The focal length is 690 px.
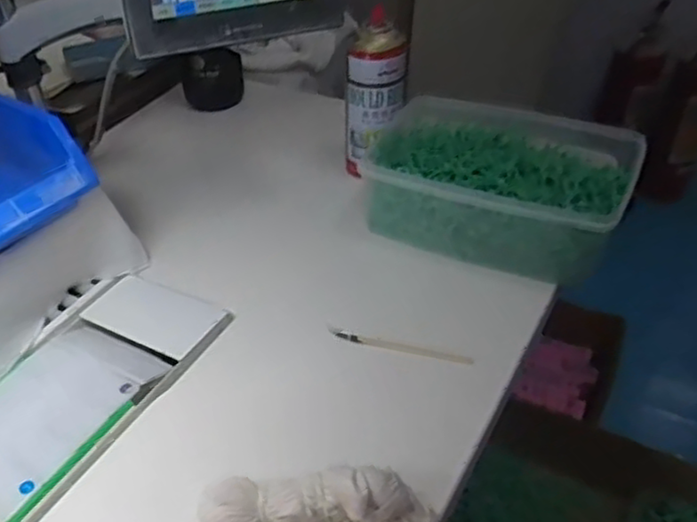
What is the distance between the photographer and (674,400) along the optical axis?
1592mm

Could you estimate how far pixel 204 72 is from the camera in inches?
38.20

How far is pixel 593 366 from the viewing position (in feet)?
5.193

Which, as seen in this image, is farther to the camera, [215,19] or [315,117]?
[315,117]

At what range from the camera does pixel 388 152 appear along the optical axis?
76.5cm

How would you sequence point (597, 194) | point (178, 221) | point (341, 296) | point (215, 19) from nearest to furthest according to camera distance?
1. point (215, 19)
2. point (597, 194)
3. point (341, 296)
4. point (178, 221)

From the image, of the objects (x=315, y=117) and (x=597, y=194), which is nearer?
(x=597, y=194)

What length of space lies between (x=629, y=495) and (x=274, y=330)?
1.398 ft

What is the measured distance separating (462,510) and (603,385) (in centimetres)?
96.9

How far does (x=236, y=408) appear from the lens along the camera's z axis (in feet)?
2.575

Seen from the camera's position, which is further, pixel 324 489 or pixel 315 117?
pixel 315 117

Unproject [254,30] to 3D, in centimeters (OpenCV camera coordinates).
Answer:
(-8.9, -20.7, 64.0)

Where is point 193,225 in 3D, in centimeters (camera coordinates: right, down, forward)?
(-20.0, -4.4, 86.5)

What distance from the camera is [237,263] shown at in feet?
2.676

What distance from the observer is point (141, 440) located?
0.761 metres

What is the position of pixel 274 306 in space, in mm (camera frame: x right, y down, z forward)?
(-88, 54, 782)

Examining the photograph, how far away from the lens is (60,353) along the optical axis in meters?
0.594

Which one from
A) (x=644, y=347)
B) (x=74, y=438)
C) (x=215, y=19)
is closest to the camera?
(x=74, y=438)

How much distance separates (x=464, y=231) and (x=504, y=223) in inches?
1.55

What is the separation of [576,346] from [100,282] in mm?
1186

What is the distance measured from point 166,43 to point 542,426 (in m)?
0.575

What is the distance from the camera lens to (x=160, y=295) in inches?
26.96

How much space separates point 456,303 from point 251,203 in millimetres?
297
